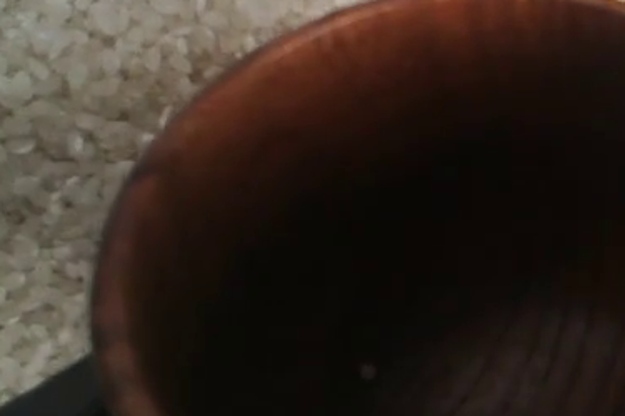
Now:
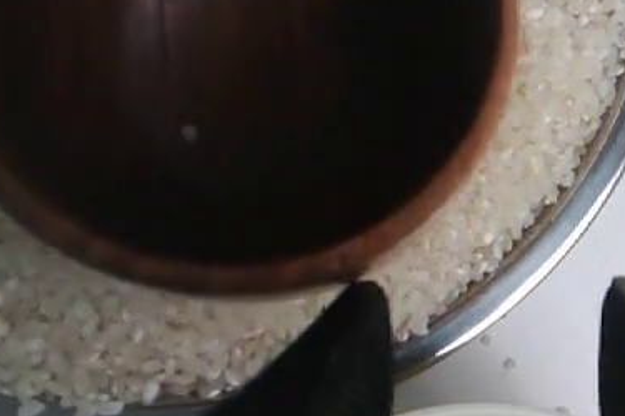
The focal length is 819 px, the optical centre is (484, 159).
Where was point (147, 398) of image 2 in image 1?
out of view
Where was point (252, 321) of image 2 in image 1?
out of view
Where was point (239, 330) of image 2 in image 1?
out of view
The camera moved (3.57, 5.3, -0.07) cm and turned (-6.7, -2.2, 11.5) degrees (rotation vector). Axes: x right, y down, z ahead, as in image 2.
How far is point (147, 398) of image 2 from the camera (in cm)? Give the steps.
In image 1: out of view, so can't triangulate
Depth by eye ~ 16.7 cm
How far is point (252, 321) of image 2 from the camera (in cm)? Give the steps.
In image 1: out of view, so can't triangulate
Depth by eye ~ 17.2 cm
